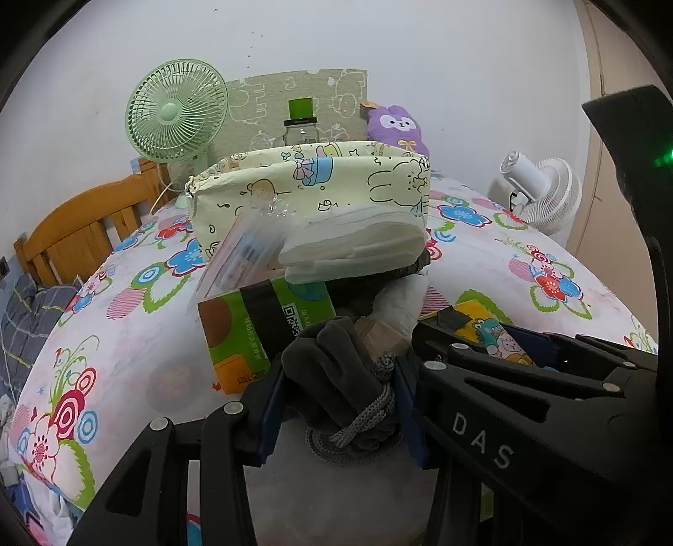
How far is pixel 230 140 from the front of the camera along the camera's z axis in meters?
0.54

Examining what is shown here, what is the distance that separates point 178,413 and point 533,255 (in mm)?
370

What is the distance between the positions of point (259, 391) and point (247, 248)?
103 millimetres

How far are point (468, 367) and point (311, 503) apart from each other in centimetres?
8.9

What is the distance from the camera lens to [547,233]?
1.869 ft

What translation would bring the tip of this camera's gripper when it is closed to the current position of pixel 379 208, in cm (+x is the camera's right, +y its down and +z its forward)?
(2.2, -8.1, 0.3)

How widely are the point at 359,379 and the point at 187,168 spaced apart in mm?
713

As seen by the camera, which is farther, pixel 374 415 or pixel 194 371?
pixel 194 371

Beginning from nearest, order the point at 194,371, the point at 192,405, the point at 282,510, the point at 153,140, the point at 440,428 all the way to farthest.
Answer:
the point at 440,428 → the point at 282,510 → the point at 192,405 → the point at 194,371 → the point at 153,140

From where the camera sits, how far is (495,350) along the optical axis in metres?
0.12

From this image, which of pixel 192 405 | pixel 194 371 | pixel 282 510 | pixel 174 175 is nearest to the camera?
pixel 282 510

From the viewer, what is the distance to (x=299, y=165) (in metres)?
0.16

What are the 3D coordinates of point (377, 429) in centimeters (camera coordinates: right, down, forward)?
(1.5, 5.5, 9.3)

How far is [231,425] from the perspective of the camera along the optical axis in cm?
6.4

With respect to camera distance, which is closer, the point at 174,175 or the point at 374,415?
the point at 374,415

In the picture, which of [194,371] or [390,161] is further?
[390,161]

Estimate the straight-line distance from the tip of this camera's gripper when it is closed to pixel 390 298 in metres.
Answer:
0.06

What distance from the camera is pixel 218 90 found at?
0.32 meters

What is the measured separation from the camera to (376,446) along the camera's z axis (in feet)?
0.33

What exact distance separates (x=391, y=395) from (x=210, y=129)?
1.685 ft

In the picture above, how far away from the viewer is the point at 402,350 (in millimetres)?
142

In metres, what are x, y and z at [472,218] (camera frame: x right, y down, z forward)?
(0.192, -0.109, 0.326)

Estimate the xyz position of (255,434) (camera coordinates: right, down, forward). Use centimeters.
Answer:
(-2.4, 4.1, 6.4)

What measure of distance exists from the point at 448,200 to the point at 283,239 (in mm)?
342

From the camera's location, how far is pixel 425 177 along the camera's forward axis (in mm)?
186

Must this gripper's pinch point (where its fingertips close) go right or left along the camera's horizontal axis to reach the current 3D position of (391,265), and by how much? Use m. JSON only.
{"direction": "right", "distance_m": 0.026}

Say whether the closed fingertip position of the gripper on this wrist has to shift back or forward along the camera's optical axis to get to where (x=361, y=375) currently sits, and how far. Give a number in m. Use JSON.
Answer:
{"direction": "back", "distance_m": 0.037}
